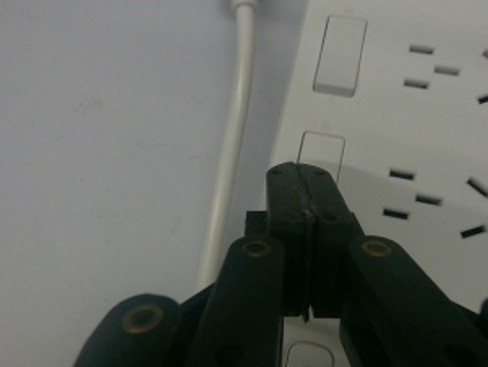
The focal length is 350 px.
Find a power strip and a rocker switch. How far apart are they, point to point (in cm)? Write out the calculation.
Power strip: at (441, 124), depth ≈ 11.4 cm
Rocker switch: at (321, 150), depth ≈ 11.7 cm
Gap across the image ≈ 3.9 cm
Depth gap = 11.7 - 11.4 = 0.3 cm
Total distance = sqrt(gap across the image^2 + depth gap^2) = sqrt(3.9^2 + 0.3^2) = 3.9 cm
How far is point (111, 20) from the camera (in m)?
0.166
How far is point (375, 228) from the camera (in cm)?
11.0
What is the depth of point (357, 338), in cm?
6.8
